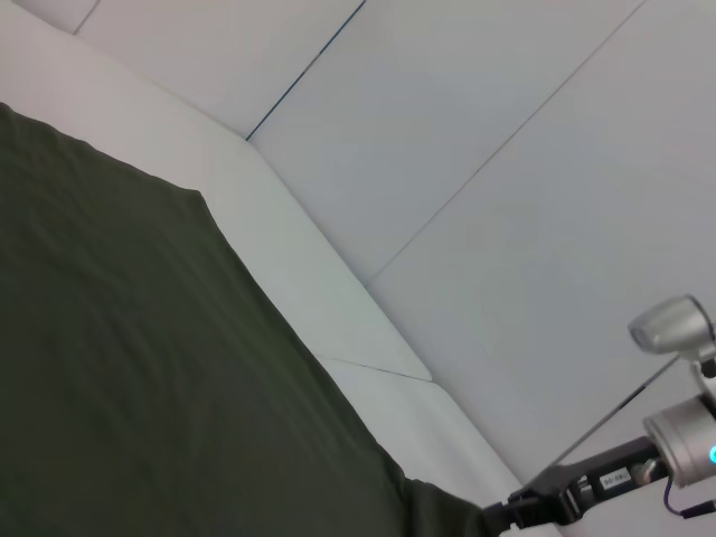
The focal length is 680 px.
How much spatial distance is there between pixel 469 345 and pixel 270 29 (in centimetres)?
60.5

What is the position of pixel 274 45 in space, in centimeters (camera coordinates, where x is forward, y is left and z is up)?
(115.2, 12.7, 38.3)

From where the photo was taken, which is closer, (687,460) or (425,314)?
(687,460)

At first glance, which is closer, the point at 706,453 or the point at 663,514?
the point at 706,453

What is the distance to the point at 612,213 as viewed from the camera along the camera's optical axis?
0.917 metres

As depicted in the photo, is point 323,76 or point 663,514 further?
point 323,76

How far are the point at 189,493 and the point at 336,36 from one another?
3.223 ft

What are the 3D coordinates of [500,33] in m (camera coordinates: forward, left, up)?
(1.050, -0.230, 0.367)

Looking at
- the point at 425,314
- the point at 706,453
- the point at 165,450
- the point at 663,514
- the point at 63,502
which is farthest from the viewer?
the point at 425,314

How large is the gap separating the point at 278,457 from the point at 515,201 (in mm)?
621

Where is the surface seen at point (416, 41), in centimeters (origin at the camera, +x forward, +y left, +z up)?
(112.5, -10.9, 37.9)

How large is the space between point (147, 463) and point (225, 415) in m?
0.103

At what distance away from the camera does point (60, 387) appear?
383 millimetres

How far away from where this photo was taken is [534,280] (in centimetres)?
95.2

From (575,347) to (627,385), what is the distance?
78mm

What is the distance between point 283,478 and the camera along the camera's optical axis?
48.0 centimetres

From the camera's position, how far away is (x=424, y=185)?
1073 millimetres

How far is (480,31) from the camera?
1.068 meters

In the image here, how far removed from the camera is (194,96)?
1.131 meters

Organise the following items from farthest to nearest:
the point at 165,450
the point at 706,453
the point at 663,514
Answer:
the point at 663,514
the point at 706,453
the point at 165,450

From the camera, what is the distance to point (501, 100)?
103.1cm

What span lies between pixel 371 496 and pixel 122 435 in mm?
234

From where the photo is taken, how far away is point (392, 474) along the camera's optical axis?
601mm
